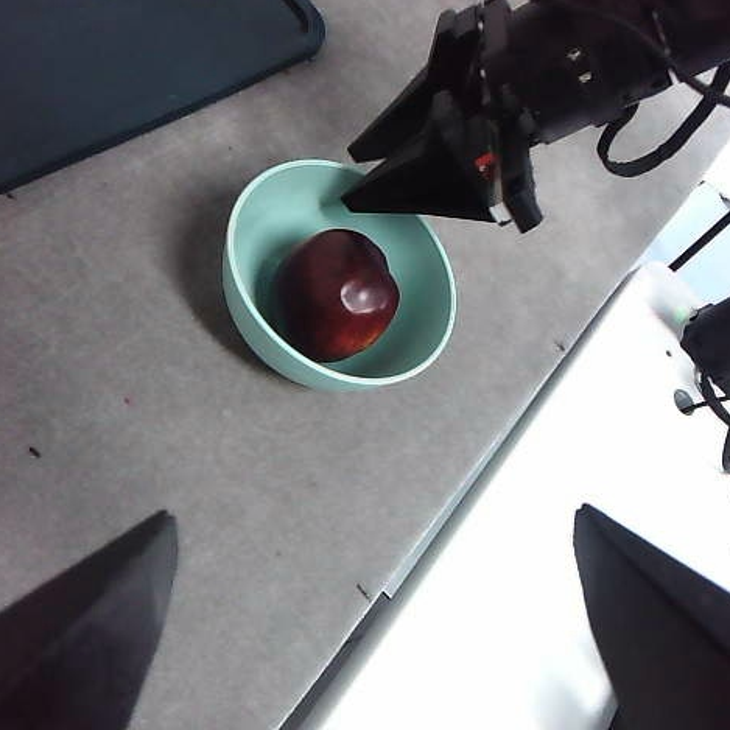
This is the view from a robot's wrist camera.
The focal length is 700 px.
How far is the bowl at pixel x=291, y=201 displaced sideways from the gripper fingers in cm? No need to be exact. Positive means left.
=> 5
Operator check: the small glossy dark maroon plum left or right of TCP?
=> left
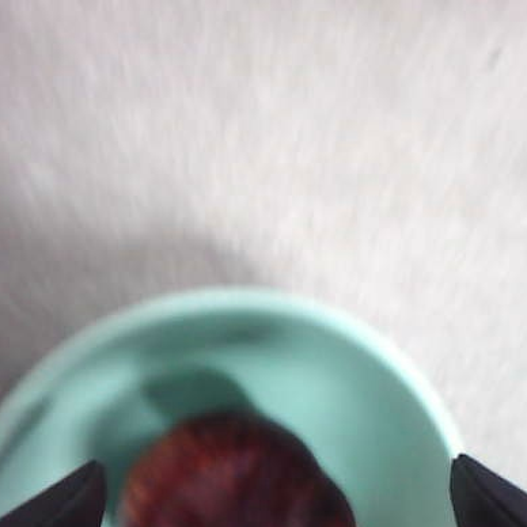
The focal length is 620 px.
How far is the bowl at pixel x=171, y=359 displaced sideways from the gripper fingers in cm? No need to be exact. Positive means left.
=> 3
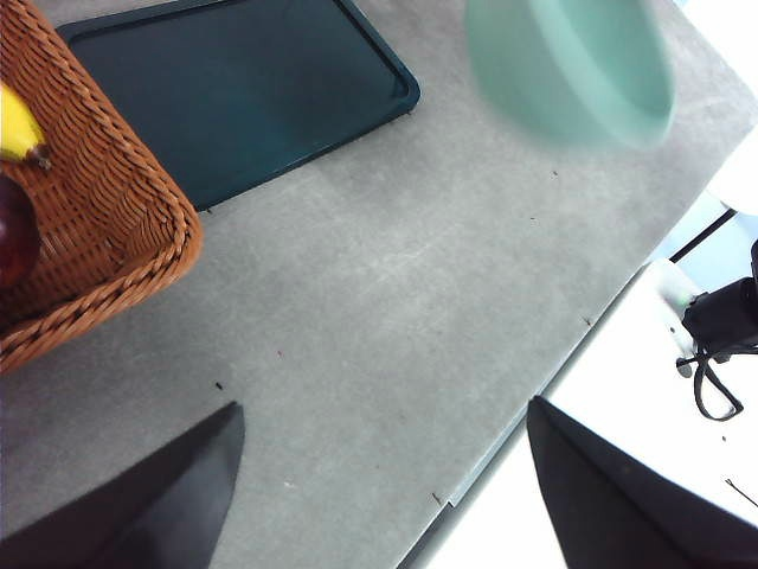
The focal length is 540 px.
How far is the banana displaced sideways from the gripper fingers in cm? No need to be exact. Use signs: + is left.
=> 20
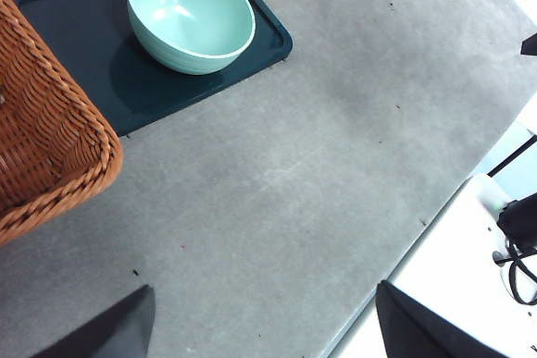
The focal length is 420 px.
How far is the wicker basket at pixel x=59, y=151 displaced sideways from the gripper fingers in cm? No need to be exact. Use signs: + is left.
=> 16
